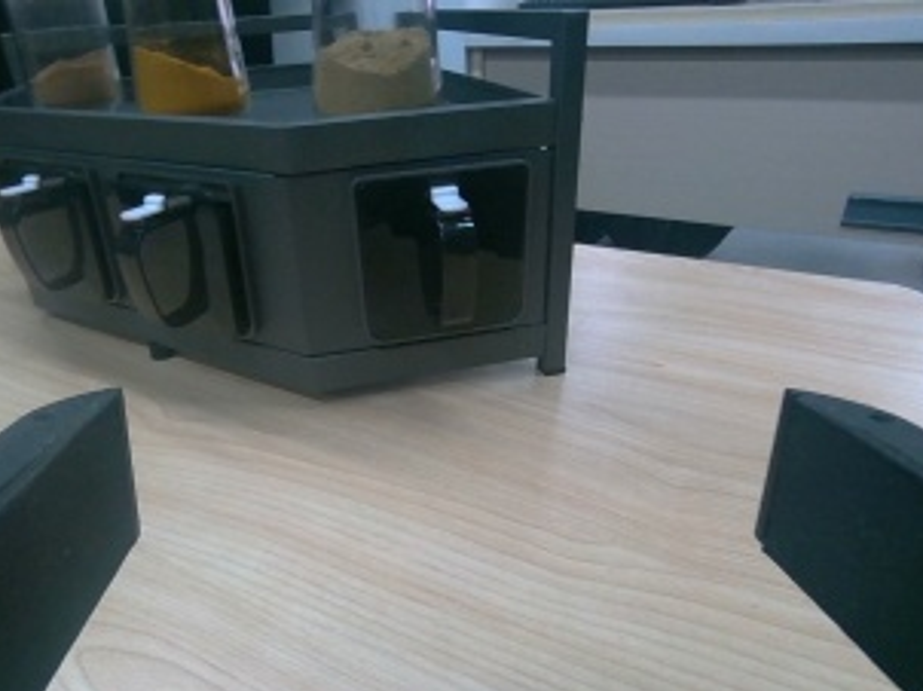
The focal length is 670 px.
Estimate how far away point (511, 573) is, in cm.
25.9
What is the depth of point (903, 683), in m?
0.076
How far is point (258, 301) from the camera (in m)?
0.361
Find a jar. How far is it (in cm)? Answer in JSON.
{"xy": [377, 71], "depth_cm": 33.0}
